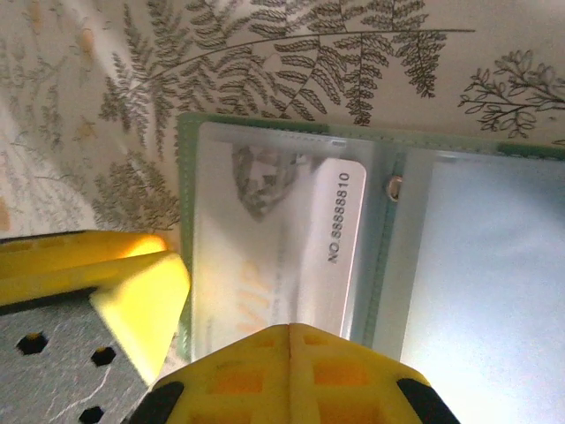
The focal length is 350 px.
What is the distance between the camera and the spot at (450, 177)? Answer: 8.5 centimeters from the camera.
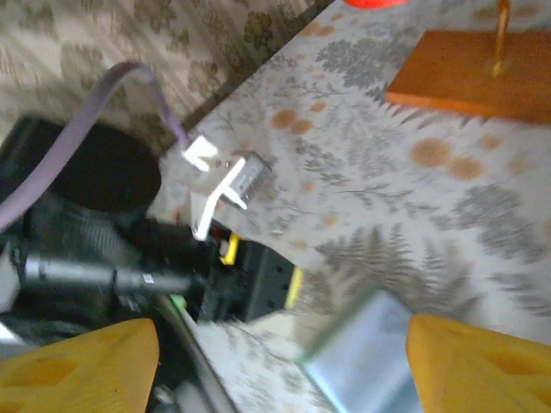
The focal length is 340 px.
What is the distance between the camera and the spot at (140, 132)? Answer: 60.1 centimeters from the camera.
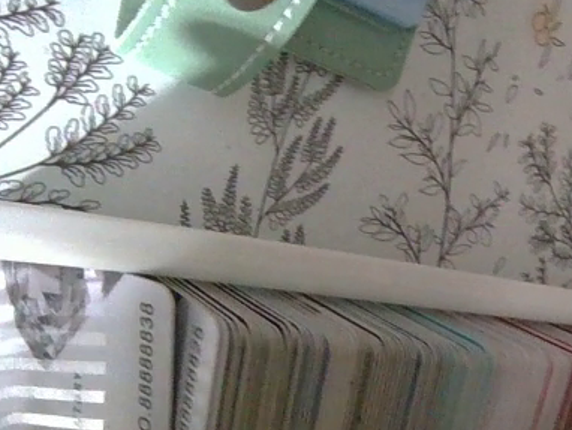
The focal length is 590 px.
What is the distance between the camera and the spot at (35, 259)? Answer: 8.6 centimeters from the camera.
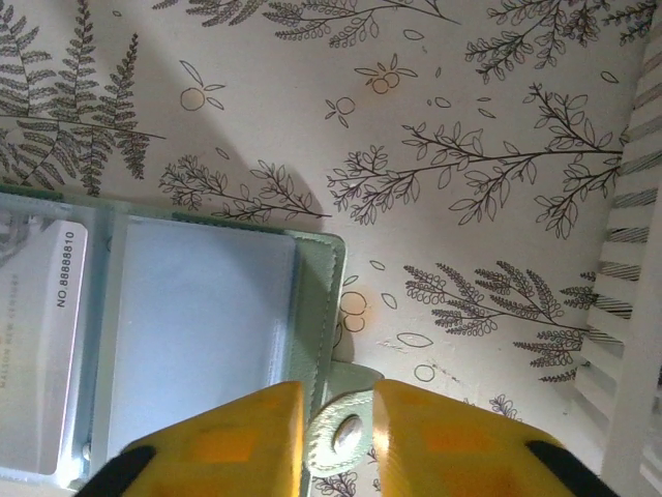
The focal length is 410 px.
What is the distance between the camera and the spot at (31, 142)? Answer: 14.3 centimeters from the camera.
